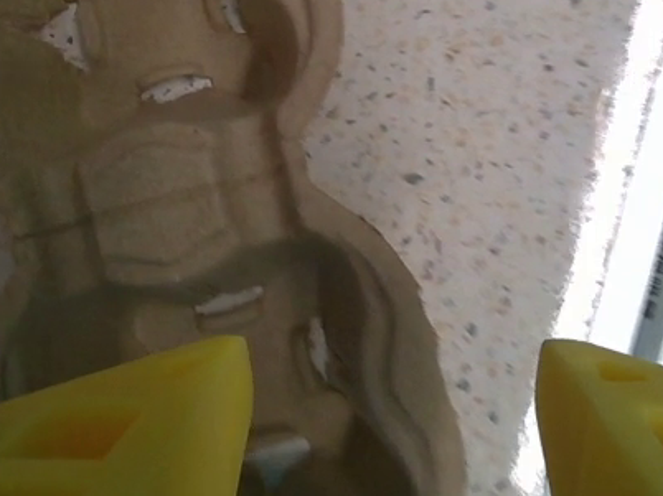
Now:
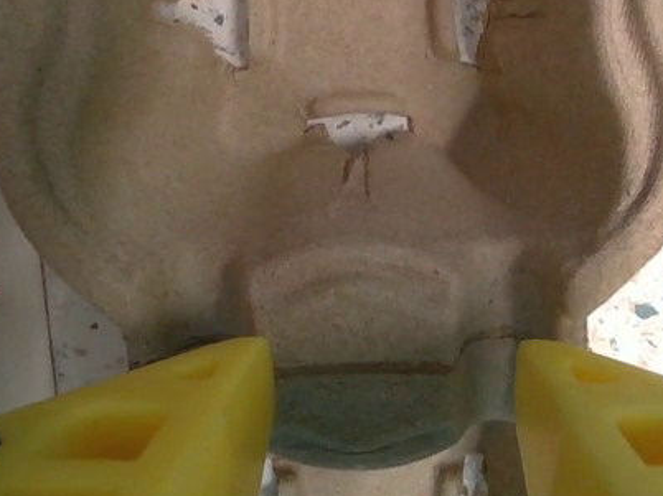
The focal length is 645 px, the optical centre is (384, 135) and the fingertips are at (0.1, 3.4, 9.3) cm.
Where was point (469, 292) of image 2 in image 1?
[230, 149]
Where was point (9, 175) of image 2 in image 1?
out of view
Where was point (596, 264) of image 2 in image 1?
[290, 100]
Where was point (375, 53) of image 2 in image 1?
[175, 38]
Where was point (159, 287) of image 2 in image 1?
[27, 187]
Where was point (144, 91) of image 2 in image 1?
[6, 74]
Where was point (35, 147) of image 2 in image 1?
out of view
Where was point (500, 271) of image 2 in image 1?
[252, 135]
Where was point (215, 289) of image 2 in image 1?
[68, 188]
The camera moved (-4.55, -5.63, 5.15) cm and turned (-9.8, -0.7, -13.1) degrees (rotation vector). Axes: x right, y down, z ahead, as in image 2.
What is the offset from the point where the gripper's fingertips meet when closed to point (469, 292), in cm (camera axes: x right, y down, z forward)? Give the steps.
In image 1: (230, 149)
Lens distortion: small
Without the rotation = (230, 149) rotated by (9.8, 0.7, 13.1) degrees = (249, 4)
Parallax in y = 4 - 292 = -288 px
Pixels from centre = 4 - 135 = -131 px
Depth = (focal length × move down - pixels from centre × move ahead) / parallax = (645 × (-5.63) - (-131) × 5.15) / (-288) = (-3631.35 - (-674.65)) / (-288) = -2956.7 / (-288) = 10.3 cm
Right of the camera = (x - centre x) × depth / focal length = (469 - 384) × 10.3 / 645 = 1.4 cm
Down from the camera = (y - centre y) × depth / focal length = (292 - 135) × 10.3 / 645 = 2.5 cm
Offset = (right, down, depth) - fingertips = (1.4, 2.5, 10.3) - (0.1, 3.4, 9.3) = (1.3, -0.9, 1.0) cm
Would closing now pinch that exact spot? maybe
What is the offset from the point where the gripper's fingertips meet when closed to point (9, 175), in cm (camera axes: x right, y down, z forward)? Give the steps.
In image 1: out of view, so can't triangulate
Depth by eye ≈ 8.9 cm
Right of the camera = (x - centre x) × depth / focal length = (9 - 384) × 8.9 / 645 = -5.2 cm
Down from the camera = (y - centre y) × depth / focal length = (175 - 135) × 8.9 / 645 = 0.6 cm
Offset = (right, down, depth) - fingertips = (-5.2, 0.6, 8.9) - (0.1, 3.4, 9.3) = (-5.3, -2.8, -0.4) cm
Would closing now pinch that exact spot? no
